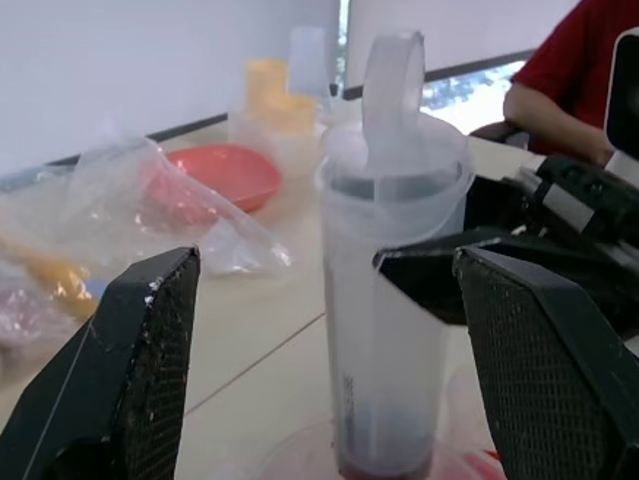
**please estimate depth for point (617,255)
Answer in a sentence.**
Along the camera's viewing axis, point (617,255) is 17.1 cm out.

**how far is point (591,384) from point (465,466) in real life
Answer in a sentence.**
Measured point to point, point (465,466) and point (591,384) are 17.1 cm apart.

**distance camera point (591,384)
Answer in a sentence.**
As far as I can tell, point (591,384) is 6.6 cm from the camera.

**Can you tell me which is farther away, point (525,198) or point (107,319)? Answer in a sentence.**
Looking at point (525,198) and point (107,319), the one further back is point (525,198).

